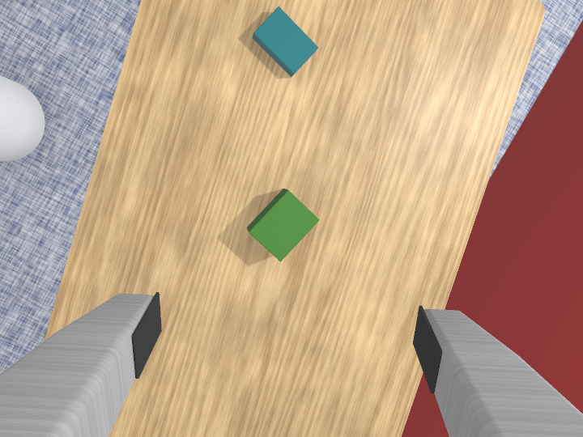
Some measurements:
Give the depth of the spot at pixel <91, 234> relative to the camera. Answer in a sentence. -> The depth of the spot at pixel <91, 234> is 0.424 m.
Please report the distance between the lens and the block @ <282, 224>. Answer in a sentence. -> The block @ <282, 224> has a depth from the camera of 0.411 m.
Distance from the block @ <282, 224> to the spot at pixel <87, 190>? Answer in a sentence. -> The segment joining the spot at pixel <87, 190> and the block @ <282, 224> has a length of 0.179 m.
